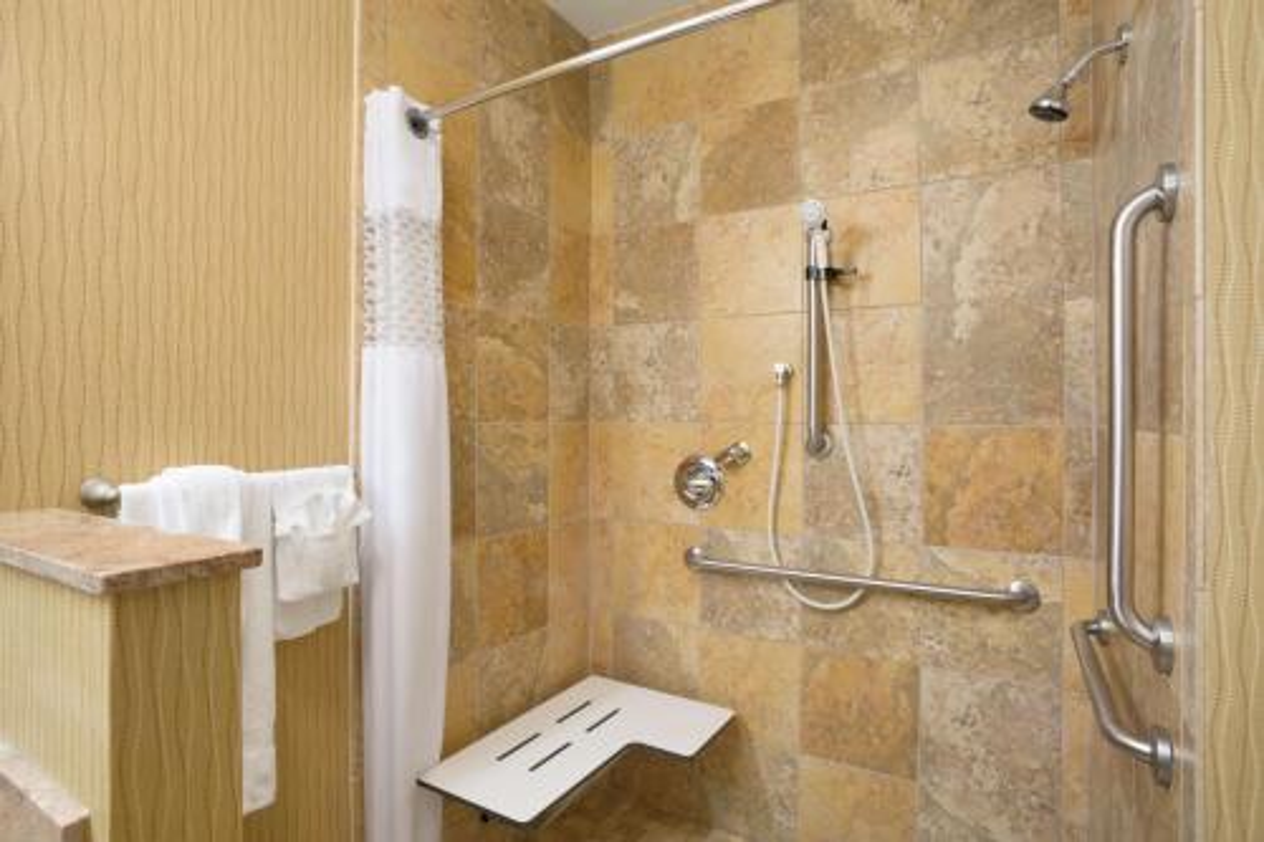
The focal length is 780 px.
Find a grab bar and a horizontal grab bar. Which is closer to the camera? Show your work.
Grab bar: pixel (1123, 413), depth ≈ 119.7 cm
Horizontal grab bar: pixel (923, 590), depth ≈ 177.3 cm
Comparison: 119.7 < 177.3
Closer: grab bar
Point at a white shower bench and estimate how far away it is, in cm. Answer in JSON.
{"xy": [570, 747], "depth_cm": 182.4}
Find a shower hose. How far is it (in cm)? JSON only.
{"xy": [845, 456], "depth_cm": 188.7}
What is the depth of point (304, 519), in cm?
141.7
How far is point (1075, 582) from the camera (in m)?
1.66
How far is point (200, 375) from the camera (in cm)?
138.0
